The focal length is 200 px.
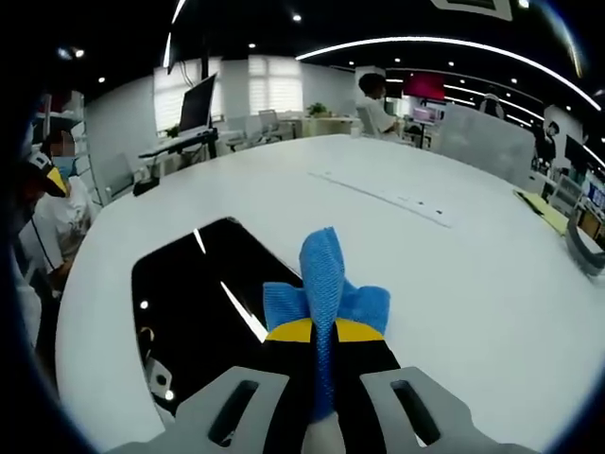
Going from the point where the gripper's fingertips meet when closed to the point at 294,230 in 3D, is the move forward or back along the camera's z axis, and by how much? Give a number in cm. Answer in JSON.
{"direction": "forward", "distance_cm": 10.7}

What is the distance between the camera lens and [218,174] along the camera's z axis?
1.487 ft

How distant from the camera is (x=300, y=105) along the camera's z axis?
4581mm

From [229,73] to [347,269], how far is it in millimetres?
5175

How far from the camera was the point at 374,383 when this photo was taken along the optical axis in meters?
0.050

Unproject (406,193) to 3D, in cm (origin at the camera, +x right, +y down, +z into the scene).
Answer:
(15.9, -6.8, 32.1)

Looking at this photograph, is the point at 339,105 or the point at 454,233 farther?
the point at 339,105

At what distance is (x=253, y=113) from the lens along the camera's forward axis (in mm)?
3986

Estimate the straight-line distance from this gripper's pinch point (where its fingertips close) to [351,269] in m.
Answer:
0.060

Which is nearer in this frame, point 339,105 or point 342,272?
point 342,272

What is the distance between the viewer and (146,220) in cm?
27.5

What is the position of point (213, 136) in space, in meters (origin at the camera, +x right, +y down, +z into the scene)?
(-0.458, -0.427, 0.733)

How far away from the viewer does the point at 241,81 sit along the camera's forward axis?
345.0 centimetres

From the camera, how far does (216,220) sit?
248 millimetres

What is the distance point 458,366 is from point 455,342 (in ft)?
0.068

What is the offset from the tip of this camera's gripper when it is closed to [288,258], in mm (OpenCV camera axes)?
(-38, -29, 66)

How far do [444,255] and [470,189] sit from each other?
309 millimetres

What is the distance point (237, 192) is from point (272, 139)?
3990mm

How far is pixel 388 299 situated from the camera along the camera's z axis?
0.410 feet

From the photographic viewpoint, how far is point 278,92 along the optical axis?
4.091 meters

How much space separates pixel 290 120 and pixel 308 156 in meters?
3.934

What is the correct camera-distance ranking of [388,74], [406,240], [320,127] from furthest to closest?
[388,74]
[320,127]
[406,240]

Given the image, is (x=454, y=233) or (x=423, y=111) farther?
(x=423, y=111)

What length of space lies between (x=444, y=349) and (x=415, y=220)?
18.0 centimetres

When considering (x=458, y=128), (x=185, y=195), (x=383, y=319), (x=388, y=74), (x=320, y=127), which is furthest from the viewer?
(x=388, y=74)

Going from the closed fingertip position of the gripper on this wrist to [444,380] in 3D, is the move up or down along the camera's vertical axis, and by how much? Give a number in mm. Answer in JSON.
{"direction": "down", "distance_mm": 44}

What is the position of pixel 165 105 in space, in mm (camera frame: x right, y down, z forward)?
(-3204, -2714, 2691)
